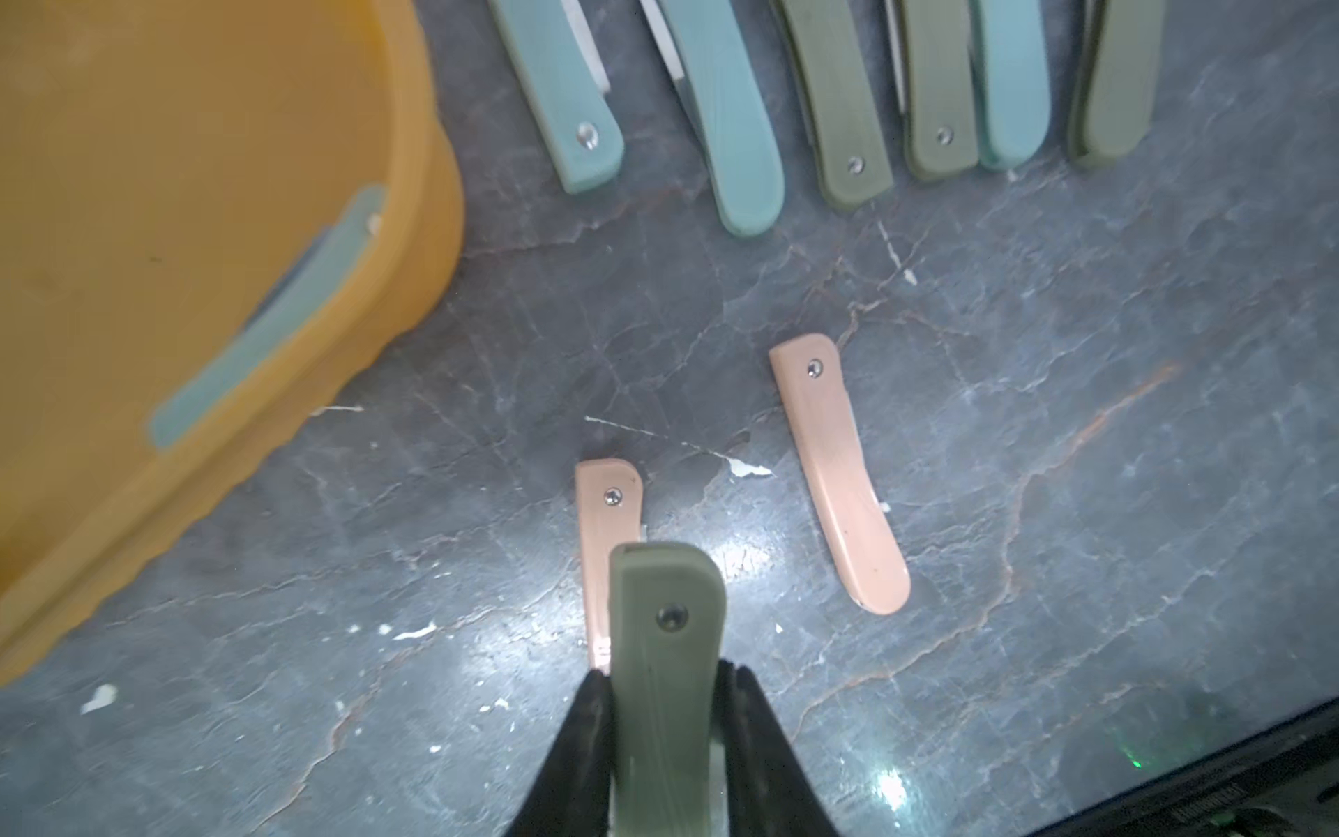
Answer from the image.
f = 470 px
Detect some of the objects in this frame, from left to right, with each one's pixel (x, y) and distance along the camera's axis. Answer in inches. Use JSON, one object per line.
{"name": "light blue folding knife", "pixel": [558, 65], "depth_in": 5.2}
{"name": "light blue folding knife", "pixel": [700, 44], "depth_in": 5.4}
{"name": "light blue folding knife", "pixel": [1013, 94], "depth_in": 5.9}

